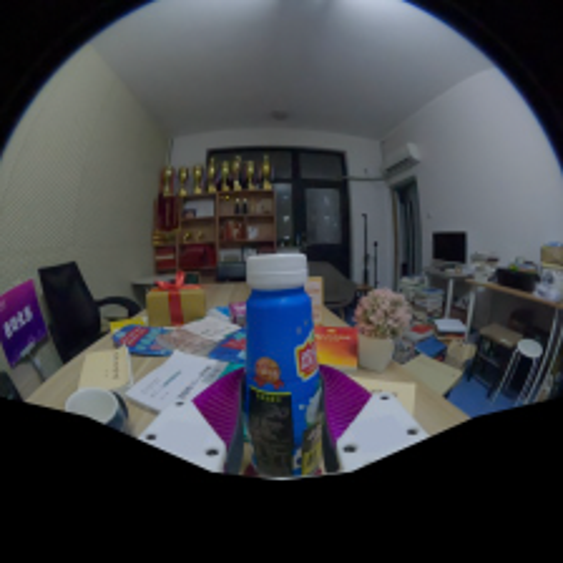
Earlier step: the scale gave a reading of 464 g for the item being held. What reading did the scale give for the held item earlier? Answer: The scale read 464 g.
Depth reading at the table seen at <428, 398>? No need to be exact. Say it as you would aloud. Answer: Two hundred seventy-eight millimetres.
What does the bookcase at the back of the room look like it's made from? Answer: Wood
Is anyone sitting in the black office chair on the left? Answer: No, the black office chair is empty.
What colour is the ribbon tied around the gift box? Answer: Red
